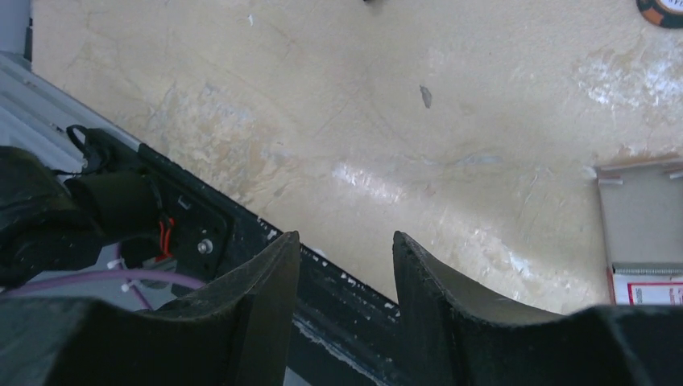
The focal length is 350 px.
depth to the surface at (53, 45) ... 37.0 cm
distance the surface at (543, 257) to the surface at (219, 150) ... 25.7 cm
farther item, the surface at (219, 150) vs the surface at (543, 257) ... The surface at (219, 150)
